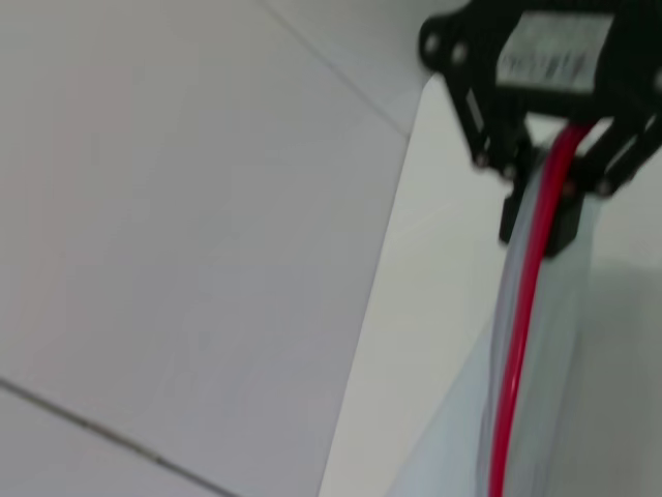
the spot at pixel (169, 172) camera range (mm): 371
closer to camera (the spot at pixel (192, 113) vs the spot at pixel (24, 101)): spot at pixel (24, 101)
more remote of the spot at pixel (115, 345) and the spot at pixel (219, 147): spot at pixel (219, 147)
depth to the spot at pixel (106, 377) (mm): 337
the spot at pixel (66, 431) depth from viewpoint (mm): 324
the spot at pixel (219, 147) distance from the spot at pixel (106, 377) (mm): 152
